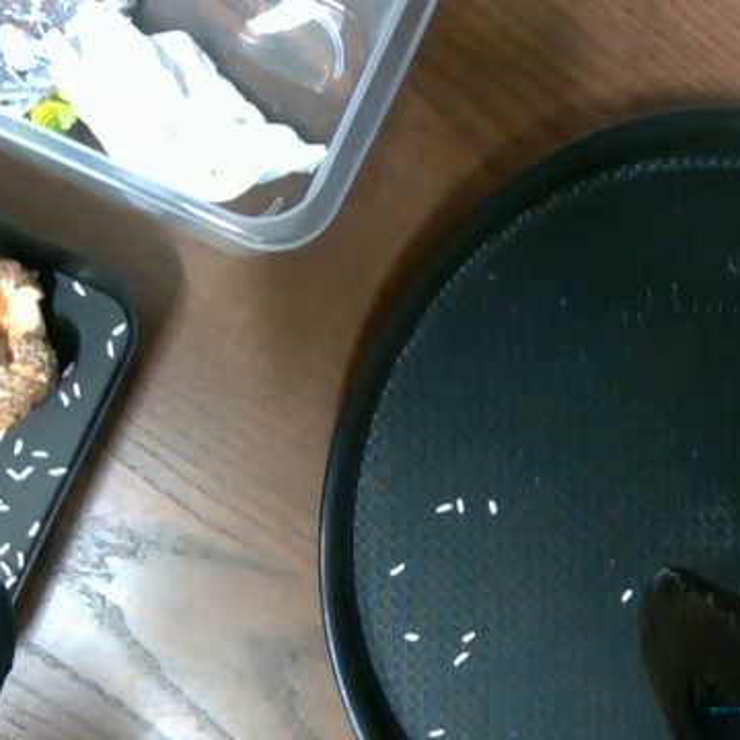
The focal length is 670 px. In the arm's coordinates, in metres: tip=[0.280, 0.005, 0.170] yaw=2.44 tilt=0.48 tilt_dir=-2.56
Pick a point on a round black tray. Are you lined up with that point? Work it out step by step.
Round black tray: pixel (669, 387)
Spot straight below the gripper: (263, 455)
Offset right in the image ~ 0.176 m
Offset up in the image ~ 0.029 m
Image right, in the arm's axes = (cos(yaw), sin(yaw)) = (cos(2.44), sin(2.44)) = (-0.764, 0.645)
Image up, in the arm's axes = (-sin(yaw), cos(yaw)) = (-0.645, -0.764)
Move = offset right * image right + offset up * image up = 0.176 * (-0.764, 0.645) + 0.029 * (-0.645, -0.764) = (-0.153, 0.091) m
Goal = tip + move = (0.280, 0.005) + (-0.153, 0.091) = (0.127, 0.096) m
Length of the move = sqrt((-0.153)**2 + 0.091**2) = 0.178 m
Lined up (within 0.02 m)? 0.178 >= 0.02, so no
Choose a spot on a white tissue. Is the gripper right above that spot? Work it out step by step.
White tissue: pixel (181, 130)
Spot straight below the gripper: (263, 455)
Offset right in the image ~ -0.032 m
Offset up in the image ~ 0.123 m
Image right, in the arm's axes = (cos(yaw), sin(yaw)) = (cos(2.44), sin(2.44)) = (-0.764, 0.645)
Image up, in the arm's axes = (-sin(yaw), cos(yaw)) = (-0.645, -0.764)
Move = offset right * image right + offset up * image up = -0.032 * (-0.764, 0.645) + 0.123 * (-0.645, -0.764) = (-0.055, -0.115) m
Goal = tip + move = (0.280, 0.005) + (-0.055, -0.115) = (0.225, -0.110) m
Length of the move = sqrt((-0.055)**2 + (-0.115)**2) = 0.127 m
Lined up (within 0.02 m)? 0.127 >= 0.02, so no
